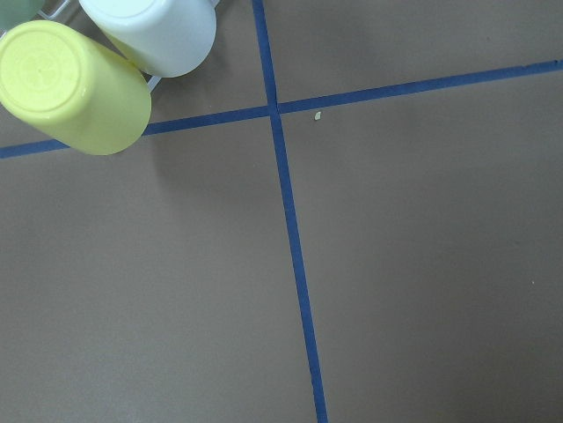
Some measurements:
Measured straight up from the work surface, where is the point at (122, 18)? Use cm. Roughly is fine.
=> Its height is 15 centimetres.
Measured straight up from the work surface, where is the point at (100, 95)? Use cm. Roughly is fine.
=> Its height is 15 centimetres.
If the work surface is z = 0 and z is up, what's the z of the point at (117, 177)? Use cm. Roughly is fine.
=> It's 0 centimetres up.
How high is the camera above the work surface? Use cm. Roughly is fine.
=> It's 38 centimetres up.
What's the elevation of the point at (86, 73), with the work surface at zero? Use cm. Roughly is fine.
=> Its height is 16 centimetres.
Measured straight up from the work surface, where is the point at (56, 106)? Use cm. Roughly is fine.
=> Its height is 16 centimetres.
